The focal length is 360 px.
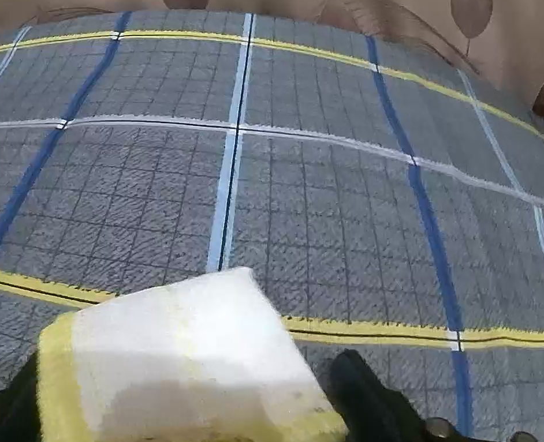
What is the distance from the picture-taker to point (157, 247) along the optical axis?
137mm

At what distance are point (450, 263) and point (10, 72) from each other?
1.078 feet

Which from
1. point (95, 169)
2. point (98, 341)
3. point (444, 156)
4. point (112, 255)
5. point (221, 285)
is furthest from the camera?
point (444, 156)

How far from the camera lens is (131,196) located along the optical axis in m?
0.152

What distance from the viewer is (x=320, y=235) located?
0.153 meters

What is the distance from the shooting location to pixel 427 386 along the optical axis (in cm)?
11.7

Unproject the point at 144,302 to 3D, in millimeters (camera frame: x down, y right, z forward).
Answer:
(23, -36, 95)

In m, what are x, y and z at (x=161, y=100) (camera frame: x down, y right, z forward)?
(-0.074, -0.064, 0.200)

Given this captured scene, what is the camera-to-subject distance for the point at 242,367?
0.084 metres

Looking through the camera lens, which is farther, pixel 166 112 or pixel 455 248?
pixel 166 112

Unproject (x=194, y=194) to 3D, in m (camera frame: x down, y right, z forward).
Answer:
(-0.012, -0.035, 0.157)

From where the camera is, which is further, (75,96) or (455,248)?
(75,96)

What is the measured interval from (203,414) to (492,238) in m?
0.179

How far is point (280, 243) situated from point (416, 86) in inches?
8.06

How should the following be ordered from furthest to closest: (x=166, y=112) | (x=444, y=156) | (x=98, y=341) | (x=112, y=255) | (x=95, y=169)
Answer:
(x=444, y=156) > (x=166, y=112) > (x=95, y=169) > (x=112, y=255) > (x=98, y=341)

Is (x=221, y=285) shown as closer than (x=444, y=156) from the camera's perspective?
Yes

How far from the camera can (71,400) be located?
6.8 cm

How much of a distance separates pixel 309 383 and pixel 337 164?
4.86 inches

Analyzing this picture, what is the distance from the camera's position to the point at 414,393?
11.4 centimetres

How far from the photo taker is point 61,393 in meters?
0.070

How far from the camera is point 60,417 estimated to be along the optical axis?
0.212 feet

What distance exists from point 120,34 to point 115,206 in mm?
182

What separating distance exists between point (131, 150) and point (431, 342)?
0.166 metres
